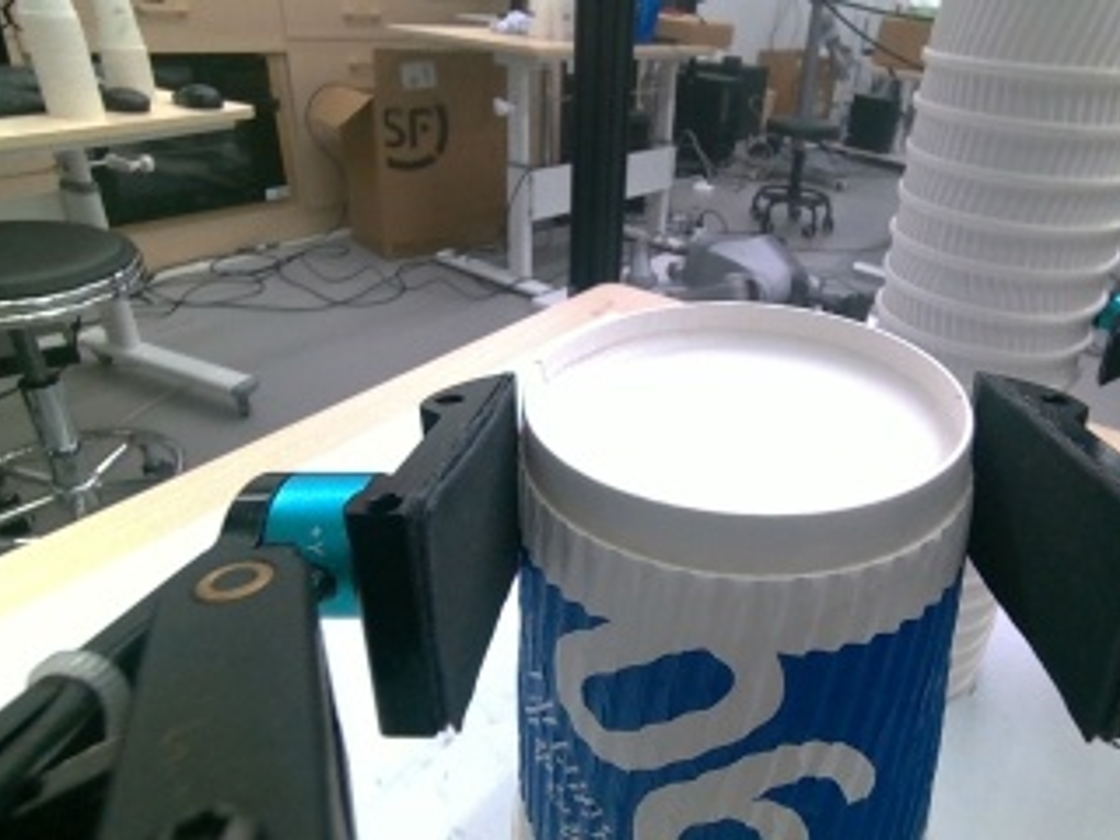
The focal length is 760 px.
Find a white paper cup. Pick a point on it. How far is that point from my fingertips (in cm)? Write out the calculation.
Where the fingertips would meet: pixel (740, 470), depth ≈ 11.4 cm
White paper cup: pixel (740, 568), depth ≈ 7.6 cm
Forward = object depth - fingertip depth = 7.6 - 11.4 = -3.8 cm
Right of the fingertips ≈ -0.3 cm
Down from the fingertips ≈ 0.7 cm
Distance = √(forward² + right² + down²) = √((-3.8)² + (-0.3)² + 0.7²) = 3.9 cm
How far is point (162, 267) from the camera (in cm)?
229.9
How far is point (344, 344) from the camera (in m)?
1.98
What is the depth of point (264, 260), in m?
2.44
